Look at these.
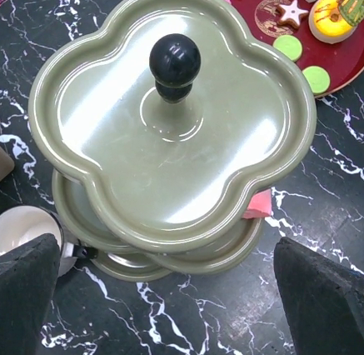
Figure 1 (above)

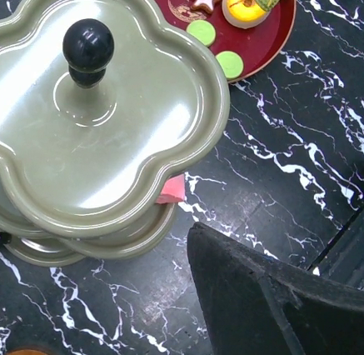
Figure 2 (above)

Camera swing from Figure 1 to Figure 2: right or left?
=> Right.
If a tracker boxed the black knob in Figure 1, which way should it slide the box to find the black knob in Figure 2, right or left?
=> Left.
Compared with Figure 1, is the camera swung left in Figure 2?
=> No.
